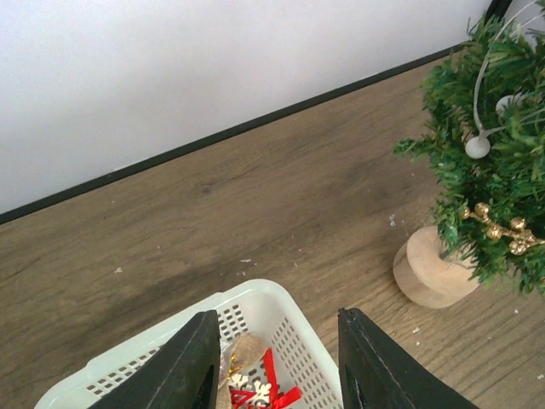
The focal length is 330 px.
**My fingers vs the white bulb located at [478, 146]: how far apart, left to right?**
0.142 metres to the right.

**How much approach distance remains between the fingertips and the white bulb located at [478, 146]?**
0.159 metres.

